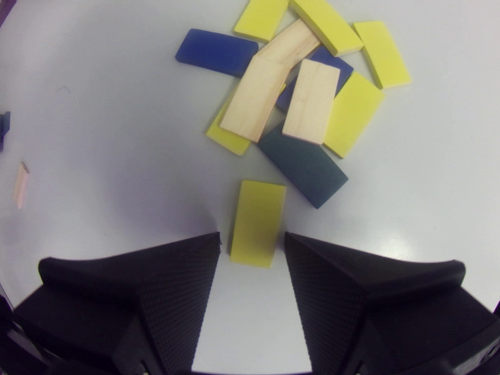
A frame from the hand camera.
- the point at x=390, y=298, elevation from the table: 68 millimetres
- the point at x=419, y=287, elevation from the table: 69 millimetres
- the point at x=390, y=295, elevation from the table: 69 millimetres
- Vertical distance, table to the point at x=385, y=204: 0 millimetres
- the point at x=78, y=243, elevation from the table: 0 millimetres
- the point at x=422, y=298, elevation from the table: 68 millimetres
